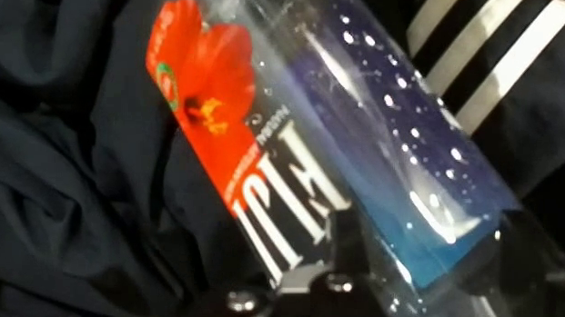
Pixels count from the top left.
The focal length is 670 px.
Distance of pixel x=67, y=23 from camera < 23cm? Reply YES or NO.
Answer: NO
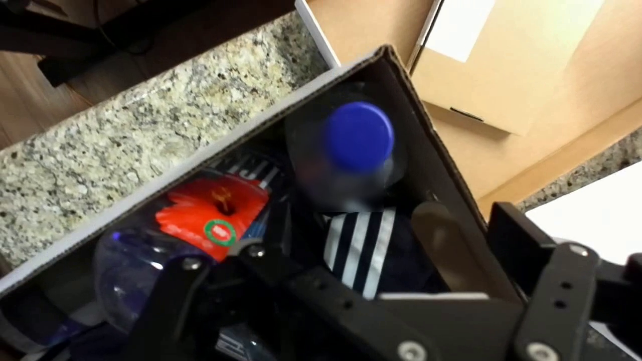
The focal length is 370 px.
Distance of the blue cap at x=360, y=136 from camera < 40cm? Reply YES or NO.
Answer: YES
